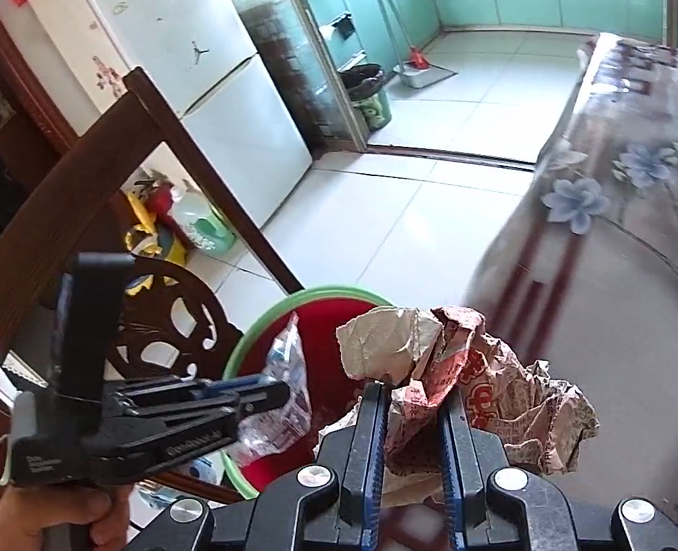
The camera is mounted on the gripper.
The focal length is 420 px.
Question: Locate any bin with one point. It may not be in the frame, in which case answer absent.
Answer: <331, 296>

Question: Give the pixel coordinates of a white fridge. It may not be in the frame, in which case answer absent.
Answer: <168, 56>

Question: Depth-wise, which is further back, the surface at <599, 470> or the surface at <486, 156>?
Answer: surface at <486, 156>

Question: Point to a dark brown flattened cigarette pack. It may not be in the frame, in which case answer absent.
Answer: absent

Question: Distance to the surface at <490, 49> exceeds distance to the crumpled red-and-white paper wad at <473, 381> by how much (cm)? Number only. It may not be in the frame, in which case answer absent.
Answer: 198.0

